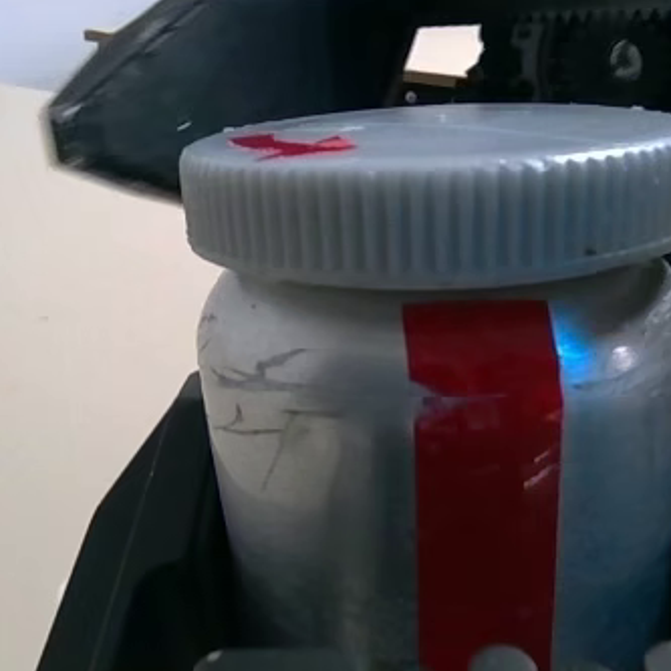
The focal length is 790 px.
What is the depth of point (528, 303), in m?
0.073
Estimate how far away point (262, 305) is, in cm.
7.8
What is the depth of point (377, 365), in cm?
7.1
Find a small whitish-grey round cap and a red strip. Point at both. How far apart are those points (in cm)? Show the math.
Small whitish-grey round cap: at (454, 196), depth ≈ 6.7 cm
Red strip: at (488, 424), depth ≈ 7.0 cm
Gap in the image plane ≈ 2.0 cm
Depth gap = 7.0 − 6.7 = 0.3 cm
Straight-line distance = √(gap in the image plane² + depth gap²) = √(2.0² + 0.3²) = 2.0 cm
